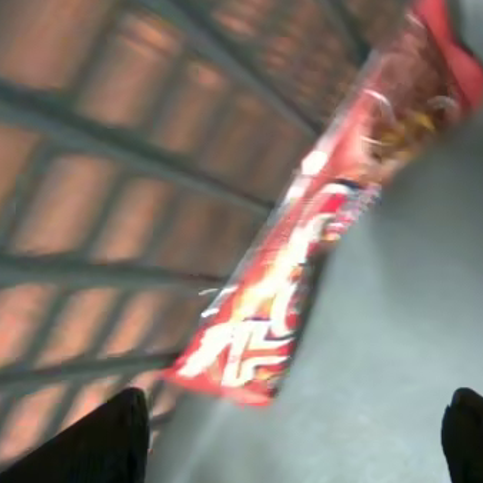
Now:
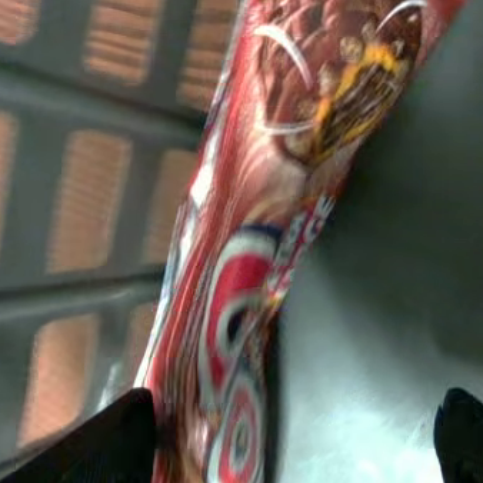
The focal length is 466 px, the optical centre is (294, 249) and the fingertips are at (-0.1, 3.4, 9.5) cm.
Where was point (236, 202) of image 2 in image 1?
[337, 168]
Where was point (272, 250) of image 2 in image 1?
[350, 195]
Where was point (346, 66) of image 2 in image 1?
[408, 121]
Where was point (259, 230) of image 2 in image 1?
[345, 184]
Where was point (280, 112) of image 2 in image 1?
[373, 133]
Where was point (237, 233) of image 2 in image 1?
[333, 182]
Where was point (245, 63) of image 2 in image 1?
[359, 106]
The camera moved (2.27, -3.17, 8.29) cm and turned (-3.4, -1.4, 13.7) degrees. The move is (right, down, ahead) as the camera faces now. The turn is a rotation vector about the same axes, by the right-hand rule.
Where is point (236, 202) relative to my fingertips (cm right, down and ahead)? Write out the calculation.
Same point in image 1: (337, 168)
Lens distortion: small
Without the rotation = (337, 168) rotated by (3.4, 1.4, -13.7) degrees = (325, 130)
Shift in x = 325 - 236 = 89 px
Pixels from centre = 325 - 294 = 31 px
Depth = (focal length * move right - pixels from centre * move ahead) / shift = (466 * 2.27 - 31 * 8.29) / 89 = (1057.82 - 256.99) / 89 = 800.83 / 89 = 9.0 cm
Right of the camera = (x - centre x) * depth / focal length = (236 - 294) * 9.0 / 466 = -1.1 cm
Down from the camera = (y - centre y) * depth / focal length = (202 - 249) * 9.0 / 466 = -0.9 cm
Offset = (right, down, depth) - fingertips = (-1.1, -0.9, 9.0) - (-0.1, 3.4, 9.5) = (-1.0, -4.3, -0.5) cm
Between the fingers? no
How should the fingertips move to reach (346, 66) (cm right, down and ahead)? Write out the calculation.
Same point in image 1: (408, 121)
Lens distortion: small
Without the rotation = (408, 121) rotated by (3.4, 1.4, -13.7) degrees = (385, 65)
Shift in x = 385 - 346 = 39 px
Pixels from centre = 385 - 294 = 91 px
Depth = (focal length * move right - pixels from centre * move ahead) / shift = (466 * 2.27 - 91 * 8.29) / 39 = (1057.82 - 754.39) / 39 = 303.43 / 39 = 7.8 cm
Right of the camera = (x - centre x) * depth / focal length = (346 - 294) * 7.8 / 466 = 0.9 cm
Down from the camera = (y - centre y) * depth / focal length = (66 - 249) * 7.8 / 466 = -3.1 cm
Offset = (right, down, depth) - fingertips = (0.9, -3.1, 7.8) - (-0.1, 3.4, 9.5) = (1.0, -6.5, -1.7) cm
Between the fingers? no
